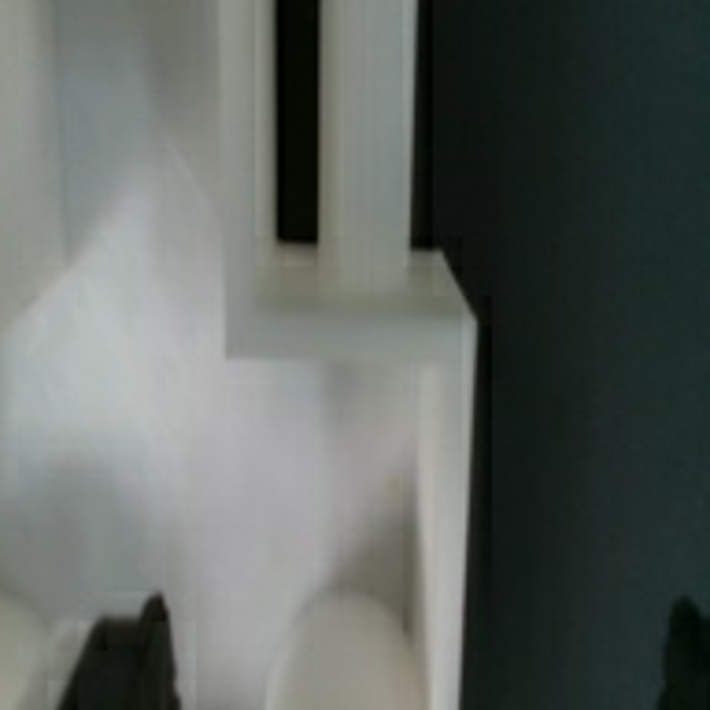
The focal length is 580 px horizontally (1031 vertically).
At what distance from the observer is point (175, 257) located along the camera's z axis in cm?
10.5

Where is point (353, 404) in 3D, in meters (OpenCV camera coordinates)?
(0.000, 0.005, 0.111)

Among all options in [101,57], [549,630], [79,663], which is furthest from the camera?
[549,630]

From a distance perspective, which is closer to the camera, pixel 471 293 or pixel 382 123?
pixel 382 123

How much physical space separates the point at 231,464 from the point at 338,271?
0.035 metres

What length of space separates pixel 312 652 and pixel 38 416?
0.055m

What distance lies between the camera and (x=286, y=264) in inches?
3.88

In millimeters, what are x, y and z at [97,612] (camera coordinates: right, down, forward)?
(-50, 28, 116)

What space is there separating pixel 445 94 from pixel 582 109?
0.026 meters

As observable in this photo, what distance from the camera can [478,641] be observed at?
123mm

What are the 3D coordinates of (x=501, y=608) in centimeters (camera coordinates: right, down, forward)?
(3.1, 3.0, 12.2)

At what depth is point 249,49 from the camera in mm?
76

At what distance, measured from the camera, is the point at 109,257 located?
0.105m

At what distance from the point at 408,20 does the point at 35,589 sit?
0.301ft

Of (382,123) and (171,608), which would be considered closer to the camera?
(382,123)

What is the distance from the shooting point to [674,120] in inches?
4.23

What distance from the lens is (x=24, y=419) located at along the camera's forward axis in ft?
0.359

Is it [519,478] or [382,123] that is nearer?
[382,123]

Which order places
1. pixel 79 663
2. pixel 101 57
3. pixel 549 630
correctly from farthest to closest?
pixel 549 630
pixel 101 57
pixel 79 663

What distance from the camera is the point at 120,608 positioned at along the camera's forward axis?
0.116 metres

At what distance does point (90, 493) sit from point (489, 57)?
8.7 centimetres

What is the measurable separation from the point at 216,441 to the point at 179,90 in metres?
0.036

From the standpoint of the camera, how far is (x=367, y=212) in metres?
0.089
